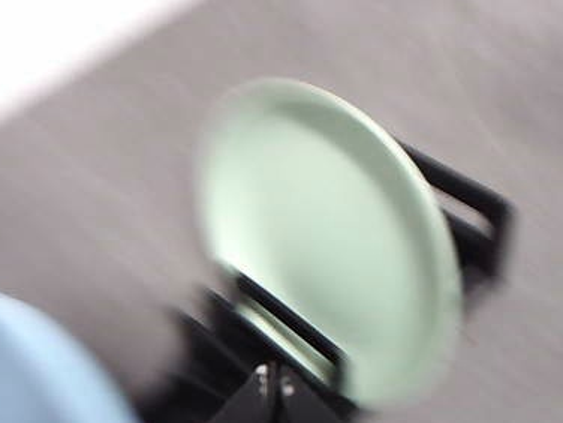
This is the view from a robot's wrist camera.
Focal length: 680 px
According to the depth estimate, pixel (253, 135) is 449 mm from the camera.
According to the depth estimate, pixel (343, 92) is 686 mm from the camera.
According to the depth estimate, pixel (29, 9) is 709 mm from the camera.
